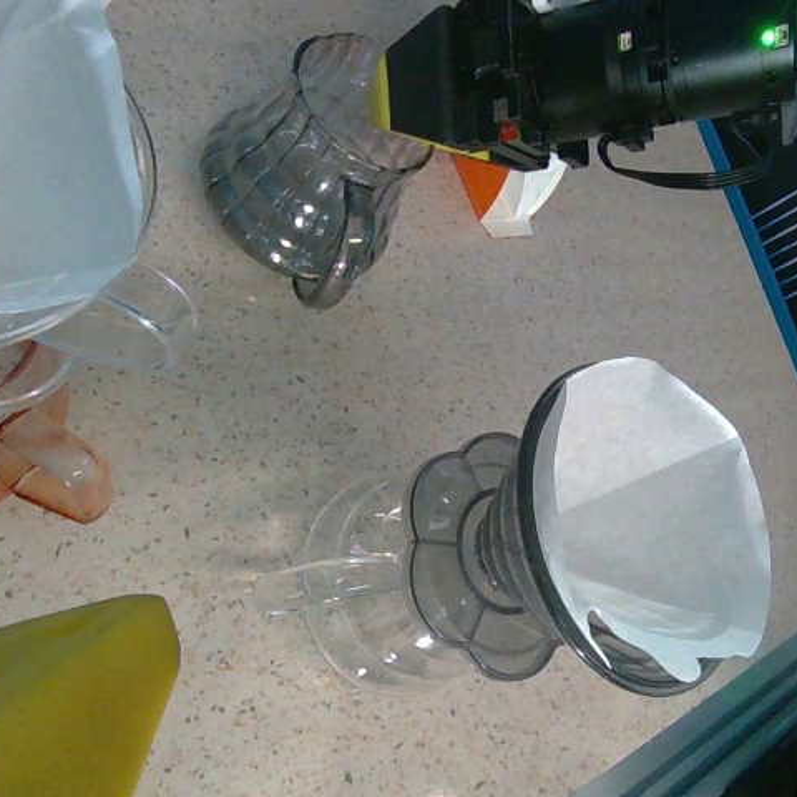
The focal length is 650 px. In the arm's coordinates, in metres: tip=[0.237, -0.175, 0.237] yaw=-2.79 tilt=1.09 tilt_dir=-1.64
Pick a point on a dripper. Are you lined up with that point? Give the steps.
Dripper: at (467, 557)
Going straight down, the gripper lands at: (140, 685)
Error right in the picture ≈ 0.084 m
Error up in the picture ≈ 0.046 m
Picture right, in the arm's axes = (cos(yaw), sin(yaw)) = (cos(-2.79), sin(-2.79)) = (-0.939, -0.344)
Picture up, in the arm's axes = (-sin(yaw), cos(yaw)) = (0.344, -0.939)
Move = error right × picture right + error up × picture up = 0.084 × (-0.939, -0.344) + 0.046 × (0.344, -0.939) = (-0.063, -0.072) m
New position = tip + move = (0.237, -0.175) + (-0.063, -0.072) = (0.174, -0.247) m
Length of the move = √((-0.063)² + (-0.072)²) = 0.096 m
Lined up (within 0.02 m)? 0.096 ≥ 0.02, so no
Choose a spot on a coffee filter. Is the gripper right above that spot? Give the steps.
Coffee filter: at (658, 523)
Going straight down, the gripper lands at: (140, 685)
Error right in the picture ≈ 0.128 m
Error up in the picture ≈ 0.054 m
Picture right, in the arm's axes = (cos(yaw), sin(yaw)) = (cos(-2.79), sin(-2.79)) = (-0.939, -0.344)
Picture up, in the arm's axes = (-sin(yaw), cos(yaw)) = (0.344, -0.939)
Move = error right × picture right + error up × picture up = 0.128 × (-0.939, -0.344) + 0.054 × (0.344, -0.939) = (-0.102, -0.095) m
New position = tip + move = (0.237, -0.175) + (-0.102, -0.095) = (0.135, -0.270) m
Length of the move = √((-0.102)² + (-0.095)²) = 0.139 m
Lined up (within 0.02 m)? 0.139 ≥ 0.02, so no
